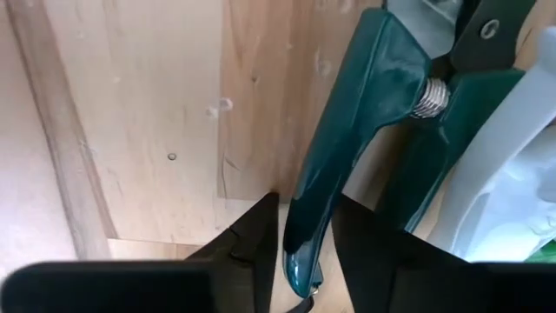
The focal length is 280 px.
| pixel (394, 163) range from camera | 9.7 cm |
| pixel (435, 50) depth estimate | 6.9 cm |
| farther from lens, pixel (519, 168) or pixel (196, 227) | pixel (196, 227) |
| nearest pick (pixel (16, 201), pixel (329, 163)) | pixel (329, 163) |
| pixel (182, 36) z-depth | 7.7 cm |
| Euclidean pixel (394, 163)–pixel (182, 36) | 7.8 cm |
